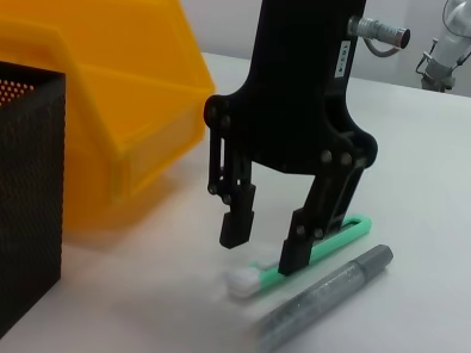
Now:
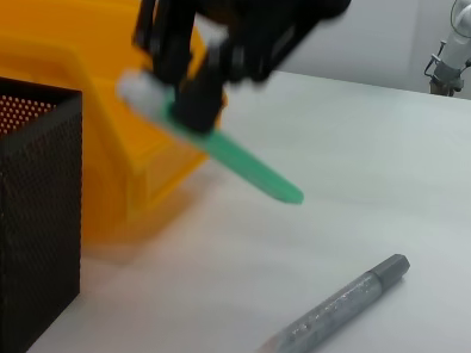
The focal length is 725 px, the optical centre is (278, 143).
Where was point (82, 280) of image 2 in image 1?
[64, 266]
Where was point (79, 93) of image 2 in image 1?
[62, 75]
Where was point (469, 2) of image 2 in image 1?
[461, 1]
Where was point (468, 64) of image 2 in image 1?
[459, 63]
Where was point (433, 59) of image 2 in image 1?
[425, 56]
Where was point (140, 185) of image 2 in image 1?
[124, 170]
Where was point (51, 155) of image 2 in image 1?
[33, 137]
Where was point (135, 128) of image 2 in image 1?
[121, 115]
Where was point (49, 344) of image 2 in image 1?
[28, 327]
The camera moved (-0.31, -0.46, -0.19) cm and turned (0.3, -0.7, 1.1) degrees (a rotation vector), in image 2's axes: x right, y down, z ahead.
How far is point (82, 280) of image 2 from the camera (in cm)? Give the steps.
Same point in image 1: (64, 266)
Lens distortion: small
Without the rotation = (64, 266) rotated by (-0.3, 0.7, -1.1) degrees = (76, 273)
Parallax in y = 273 - 280 = -7 px, too small to triangulate
Depth: about 38.6 cm
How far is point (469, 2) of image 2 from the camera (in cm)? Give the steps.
Same point in image 1: (461, 1)
Lens distortion: small
Without the rotation = (461, 1) rotated by (-0.3, 0.7, -1.1) degrees = (468, 1)
Parallax in x = 468 - 469 = -1 px, too small to triangulate
Depth: about 190.6 cm
